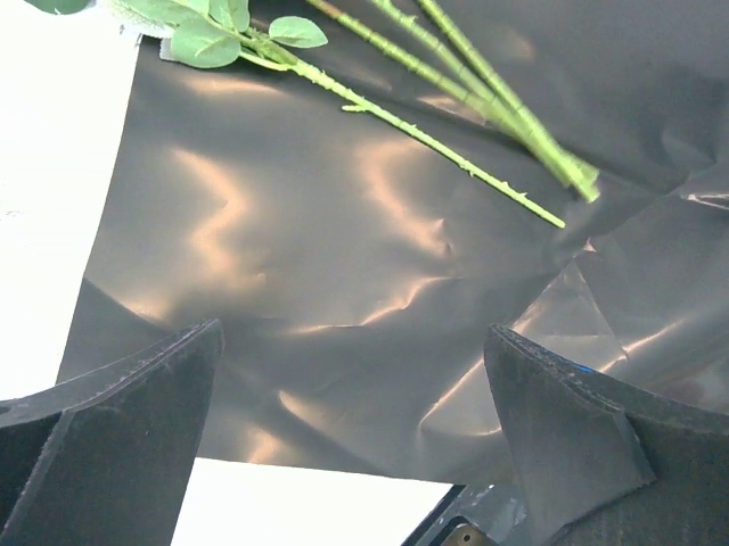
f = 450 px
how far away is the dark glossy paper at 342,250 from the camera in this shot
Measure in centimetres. 29.7 cm.
